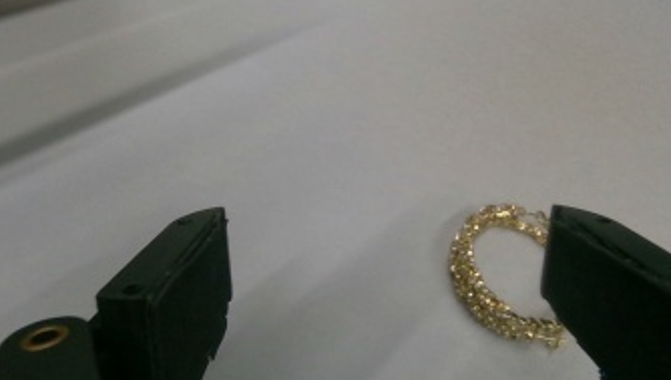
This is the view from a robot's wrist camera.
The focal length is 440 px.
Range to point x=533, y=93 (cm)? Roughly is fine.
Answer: 20 cm
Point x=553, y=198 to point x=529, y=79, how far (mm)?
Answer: 67 mm
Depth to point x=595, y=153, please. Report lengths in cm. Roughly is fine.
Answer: 18 cm
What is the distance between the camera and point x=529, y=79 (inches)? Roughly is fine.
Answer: 8 in
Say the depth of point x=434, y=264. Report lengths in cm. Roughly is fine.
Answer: 14 cm
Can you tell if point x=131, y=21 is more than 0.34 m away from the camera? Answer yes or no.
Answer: No
